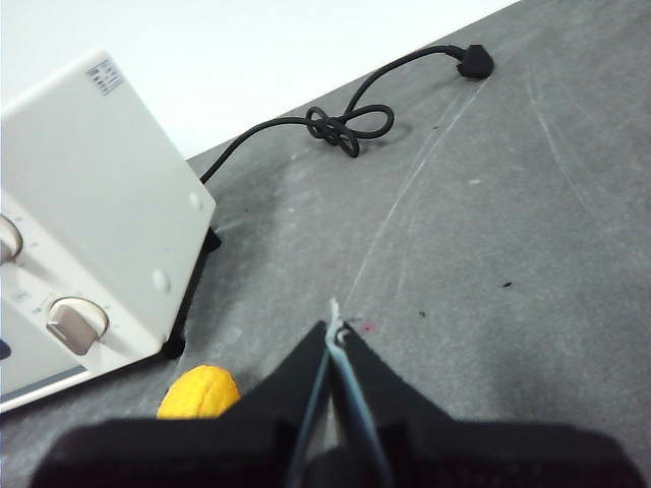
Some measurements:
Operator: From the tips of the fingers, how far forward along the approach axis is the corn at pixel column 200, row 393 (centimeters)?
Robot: 10 cm.
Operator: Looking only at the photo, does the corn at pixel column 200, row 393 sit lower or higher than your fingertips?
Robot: The corn at pixel column 200, row 393 is lower in the photo.
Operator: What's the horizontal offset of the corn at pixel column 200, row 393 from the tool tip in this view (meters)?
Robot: Roughly 0.07 m to the left.
